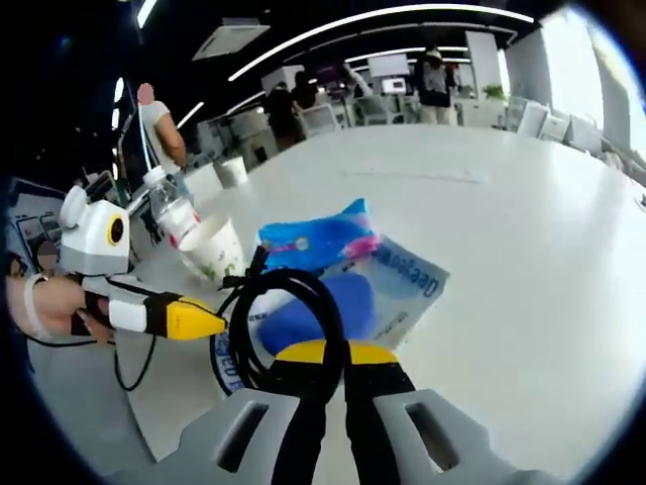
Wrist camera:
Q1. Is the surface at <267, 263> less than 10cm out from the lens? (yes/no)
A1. no

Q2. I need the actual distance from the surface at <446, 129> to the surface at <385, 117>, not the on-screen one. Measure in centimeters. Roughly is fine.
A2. ~212cm

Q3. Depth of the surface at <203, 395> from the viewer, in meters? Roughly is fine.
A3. ~0.14m

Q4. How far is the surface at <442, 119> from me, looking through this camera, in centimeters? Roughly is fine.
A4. ~198cm

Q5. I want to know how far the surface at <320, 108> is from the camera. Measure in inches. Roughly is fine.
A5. ~91in

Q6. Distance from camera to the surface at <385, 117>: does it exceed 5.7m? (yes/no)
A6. no

